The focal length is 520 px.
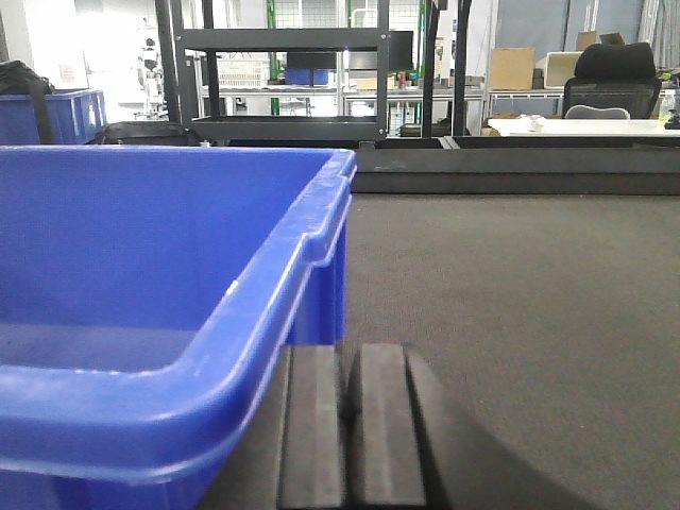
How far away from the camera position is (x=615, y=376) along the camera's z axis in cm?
42.6

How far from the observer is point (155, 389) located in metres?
0.12

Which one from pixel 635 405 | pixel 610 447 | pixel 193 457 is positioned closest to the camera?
pixel 193 457

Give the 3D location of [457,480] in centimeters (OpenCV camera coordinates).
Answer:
(1.5, 3.1, 6.8)

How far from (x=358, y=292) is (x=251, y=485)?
52.5 centimetres

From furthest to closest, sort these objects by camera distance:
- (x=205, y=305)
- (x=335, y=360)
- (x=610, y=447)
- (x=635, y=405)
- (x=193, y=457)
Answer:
(x=205, y=305) → (x=635, y=405) → (x=610, y=447) → (x=193, y=457) → (x=335, y=360)

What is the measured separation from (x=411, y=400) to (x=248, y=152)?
365 millimetres

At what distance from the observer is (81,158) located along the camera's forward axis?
44.1 cm

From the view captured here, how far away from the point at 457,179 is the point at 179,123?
908mm

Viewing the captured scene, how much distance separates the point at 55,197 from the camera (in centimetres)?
45.5

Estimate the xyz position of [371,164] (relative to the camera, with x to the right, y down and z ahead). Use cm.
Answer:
(6.1, -14.4, 102.2)

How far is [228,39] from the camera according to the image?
156.0 cm

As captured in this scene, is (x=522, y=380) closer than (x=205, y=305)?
Yes

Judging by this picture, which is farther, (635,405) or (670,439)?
(635,405)

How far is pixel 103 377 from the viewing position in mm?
128

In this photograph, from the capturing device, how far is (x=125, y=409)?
11.9 centimetres

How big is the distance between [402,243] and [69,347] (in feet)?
1.45

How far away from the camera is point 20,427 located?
0.387 feet

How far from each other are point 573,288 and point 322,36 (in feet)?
4.00

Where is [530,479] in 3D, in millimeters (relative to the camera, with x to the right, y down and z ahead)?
(25, 32, 69)

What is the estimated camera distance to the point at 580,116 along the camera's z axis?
2.82m

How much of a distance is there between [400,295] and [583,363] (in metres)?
0.20

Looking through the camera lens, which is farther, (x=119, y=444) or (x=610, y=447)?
(x=610, y=447)
